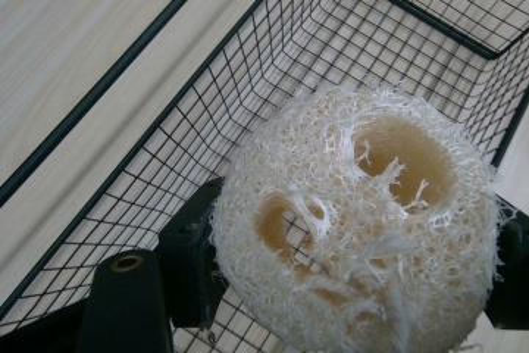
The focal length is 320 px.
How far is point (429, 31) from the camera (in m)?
0.26
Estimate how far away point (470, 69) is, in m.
0.26
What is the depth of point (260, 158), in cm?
6.0
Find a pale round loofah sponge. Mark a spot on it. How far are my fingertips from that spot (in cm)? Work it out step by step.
Where the fingertips would meet: at (340, 194), depth: about 11.2 cm
Pale round loofah sponge: at (360, 221), depth: about 5.4 cm
Ahead = object depth - fingertip depth = 5.4 - 11.2 = -5.8 cm
Right of the fingertips: about -0.2 cm
Down from the fingertips: about 0.1 cm
Straight-line distance = sqrt(ahead^2 + right^2 + down^2) = sqrt((-5.8)^2 + (-0.2)^2 + 0.1^2) = 5.8 cm
